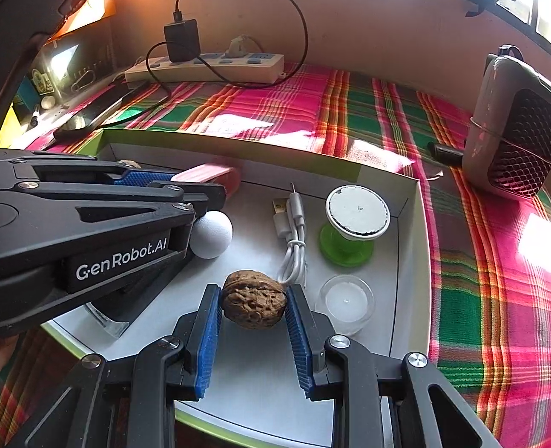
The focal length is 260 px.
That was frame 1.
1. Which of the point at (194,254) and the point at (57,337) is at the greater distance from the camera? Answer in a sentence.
The point at (194,254) is the farther one.
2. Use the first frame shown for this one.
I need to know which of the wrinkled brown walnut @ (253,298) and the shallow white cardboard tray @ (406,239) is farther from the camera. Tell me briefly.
the shallow white cardboard tray
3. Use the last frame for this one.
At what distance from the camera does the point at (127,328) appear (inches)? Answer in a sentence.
That's 4.5 inches.
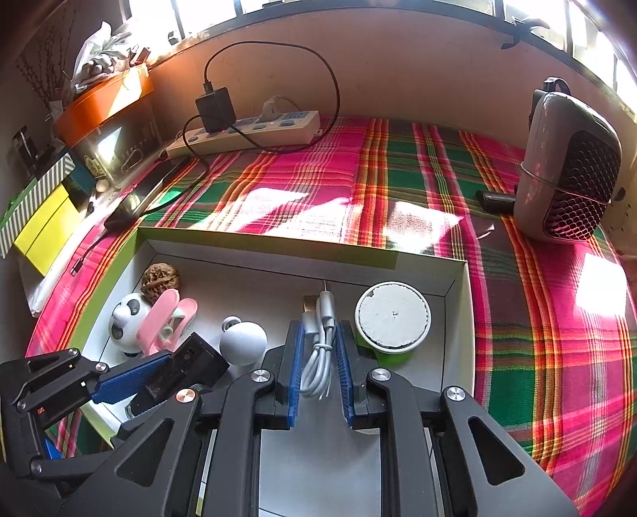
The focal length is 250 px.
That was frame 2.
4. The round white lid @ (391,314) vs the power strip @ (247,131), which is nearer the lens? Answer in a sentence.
The round white lid is closer.
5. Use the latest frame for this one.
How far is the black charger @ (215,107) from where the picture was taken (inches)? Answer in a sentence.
It's roughly 11.1 inches from the lens.
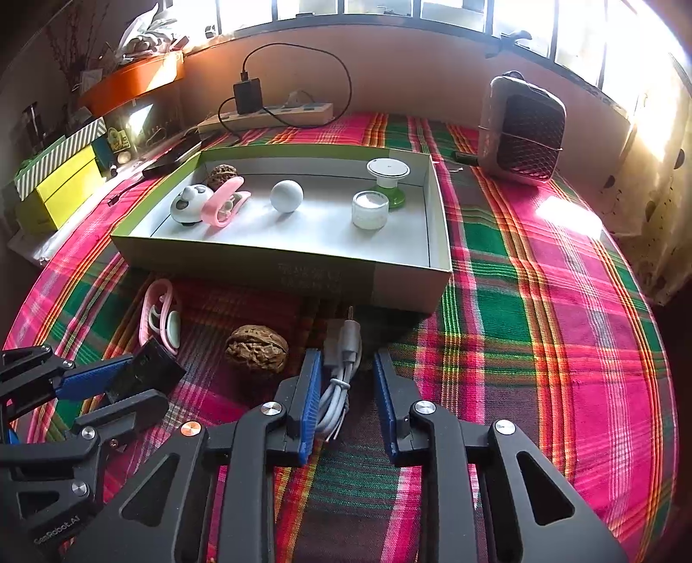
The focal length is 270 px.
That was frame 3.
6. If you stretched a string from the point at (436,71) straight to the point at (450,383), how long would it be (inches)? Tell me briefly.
Close to 20.6 inches.
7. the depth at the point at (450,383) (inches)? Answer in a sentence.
I'd say 4.8 inches.
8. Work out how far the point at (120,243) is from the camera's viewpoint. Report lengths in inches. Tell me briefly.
Depth: 5.9 inches.
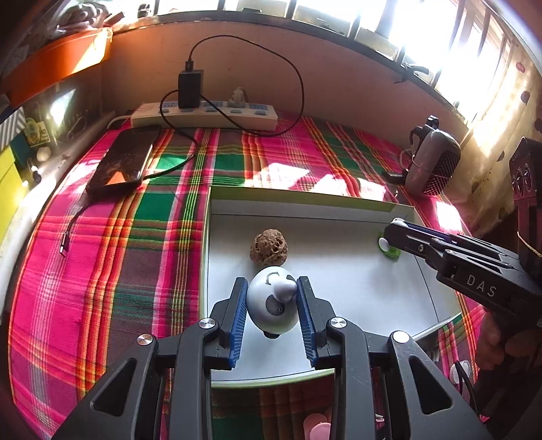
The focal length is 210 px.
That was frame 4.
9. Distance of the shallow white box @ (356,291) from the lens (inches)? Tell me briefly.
About 6.8 inches from the camera.
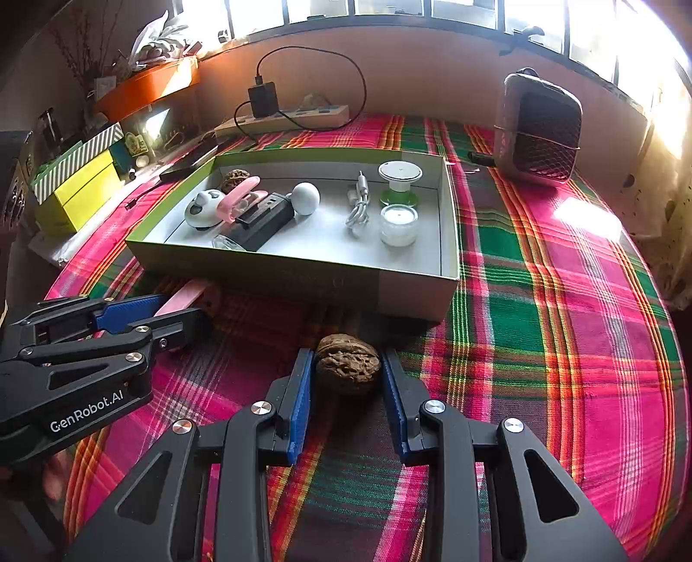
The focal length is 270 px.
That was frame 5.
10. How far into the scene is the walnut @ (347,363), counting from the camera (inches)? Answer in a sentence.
I'd say 4.1 inches.
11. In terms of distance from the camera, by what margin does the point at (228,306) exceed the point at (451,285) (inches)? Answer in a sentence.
The point at (228,306) sits 1.6 inches further back.
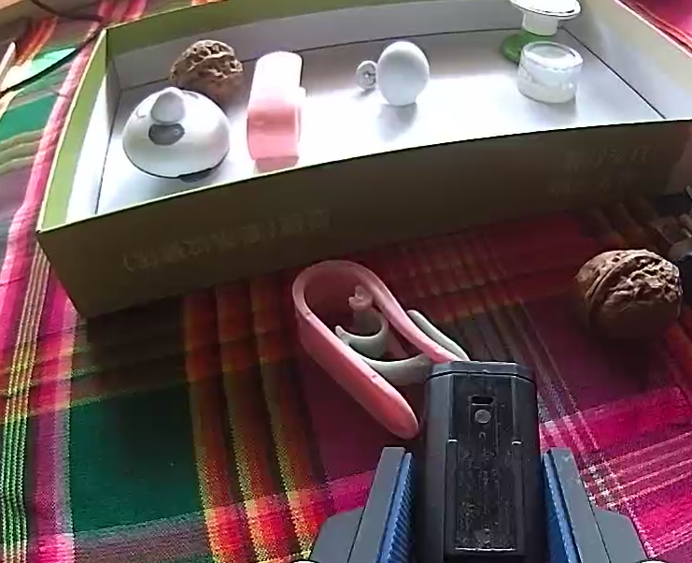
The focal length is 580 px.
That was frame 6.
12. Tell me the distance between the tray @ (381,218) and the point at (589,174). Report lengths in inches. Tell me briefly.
2.7 inches
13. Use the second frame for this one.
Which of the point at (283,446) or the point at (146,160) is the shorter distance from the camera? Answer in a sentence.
I'd say the point at (283,446).
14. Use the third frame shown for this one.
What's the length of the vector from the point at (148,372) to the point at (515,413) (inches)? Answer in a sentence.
It comes to 7.4 inches.
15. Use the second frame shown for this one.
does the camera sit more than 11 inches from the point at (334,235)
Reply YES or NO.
NO
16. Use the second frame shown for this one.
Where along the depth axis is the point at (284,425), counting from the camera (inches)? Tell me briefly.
Depth: 2.5 inches.
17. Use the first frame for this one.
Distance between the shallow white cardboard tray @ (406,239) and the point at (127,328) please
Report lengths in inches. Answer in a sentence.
They're about 6.4 inches apart.
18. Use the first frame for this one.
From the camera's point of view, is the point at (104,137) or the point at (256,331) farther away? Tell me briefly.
The point at (104,137).
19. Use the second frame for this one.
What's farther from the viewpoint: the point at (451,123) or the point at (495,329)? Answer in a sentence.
That would be the point at (451,123).
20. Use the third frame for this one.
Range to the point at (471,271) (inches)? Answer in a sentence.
I'd estimate 6.6 inches.
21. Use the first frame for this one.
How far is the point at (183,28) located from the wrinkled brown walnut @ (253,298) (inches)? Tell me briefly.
approx 15.1 inches
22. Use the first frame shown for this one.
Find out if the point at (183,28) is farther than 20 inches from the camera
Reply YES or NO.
NO
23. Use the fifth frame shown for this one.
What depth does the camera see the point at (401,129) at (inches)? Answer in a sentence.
The depth is 14.3 inches.
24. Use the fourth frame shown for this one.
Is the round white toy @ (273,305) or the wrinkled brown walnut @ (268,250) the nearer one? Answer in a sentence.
Pretty sure it's the round white toy.
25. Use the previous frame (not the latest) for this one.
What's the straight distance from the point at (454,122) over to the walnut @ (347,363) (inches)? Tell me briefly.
Roughly 20.2 inches.
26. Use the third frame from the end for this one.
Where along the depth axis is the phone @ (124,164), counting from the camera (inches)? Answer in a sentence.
It's roughly 7.7 inches from the lens.
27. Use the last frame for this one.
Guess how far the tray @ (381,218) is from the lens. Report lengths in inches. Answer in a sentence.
The depth is 6.5 inches.
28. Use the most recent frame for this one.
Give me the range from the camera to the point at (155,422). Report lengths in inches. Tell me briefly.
Estimated at 5.6 inches.
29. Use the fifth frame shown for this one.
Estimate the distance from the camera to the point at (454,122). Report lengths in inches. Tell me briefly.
Close to 16.1 inches.
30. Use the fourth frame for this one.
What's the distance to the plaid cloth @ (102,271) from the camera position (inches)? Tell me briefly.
Close to 5.2 inches.
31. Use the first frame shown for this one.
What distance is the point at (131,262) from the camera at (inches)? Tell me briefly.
3.0 inches, roughly.
